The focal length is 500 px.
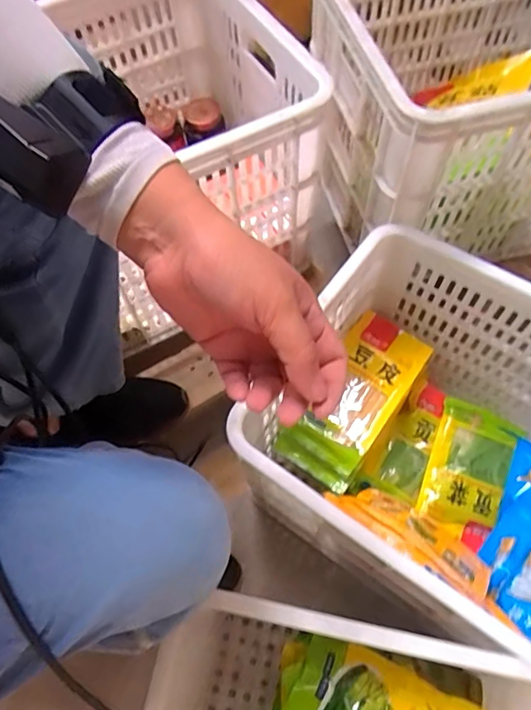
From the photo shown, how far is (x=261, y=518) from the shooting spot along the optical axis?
0.758 m

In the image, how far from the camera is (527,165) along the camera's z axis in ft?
1.924

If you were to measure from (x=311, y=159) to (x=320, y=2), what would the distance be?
0.209 meters

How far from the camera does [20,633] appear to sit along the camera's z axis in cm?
26.2

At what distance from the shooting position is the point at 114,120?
25.0 centimetres

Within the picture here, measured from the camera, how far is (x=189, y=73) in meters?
0.820

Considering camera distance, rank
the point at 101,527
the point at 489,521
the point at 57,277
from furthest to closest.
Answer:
the point at 489,521, the point at 57,277, the point at 101,527

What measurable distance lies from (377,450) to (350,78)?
505 millimetres

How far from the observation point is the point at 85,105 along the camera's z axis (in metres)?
0.246

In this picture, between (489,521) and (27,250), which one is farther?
(489,521)

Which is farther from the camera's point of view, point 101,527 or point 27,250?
point 27,250

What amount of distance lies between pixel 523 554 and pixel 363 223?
0.472 metres

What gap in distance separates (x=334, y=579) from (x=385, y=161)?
568 mm

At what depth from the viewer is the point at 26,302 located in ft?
1.293

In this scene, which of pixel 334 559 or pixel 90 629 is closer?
pixel 90 629

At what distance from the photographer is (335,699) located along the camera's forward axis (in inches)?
21.27

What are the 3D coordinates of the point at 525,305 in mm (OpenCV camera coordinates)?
(302, -57, 586)

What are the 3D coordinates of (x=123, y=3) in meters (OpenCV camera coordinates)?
(-0.194, -0.480, 0.698)

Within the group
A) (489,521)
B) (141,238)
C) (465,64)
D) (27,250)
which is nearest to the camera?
(141,238)

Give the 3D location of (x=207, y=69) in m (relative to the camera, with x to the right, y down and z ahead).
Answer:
(-0.090, -0.442, 0.790)

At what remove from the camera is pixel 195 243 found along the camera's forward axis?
0.243m

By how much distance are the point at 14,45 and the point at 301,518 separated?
1.766ft

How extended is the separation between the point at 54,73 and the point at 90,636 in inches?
11.91
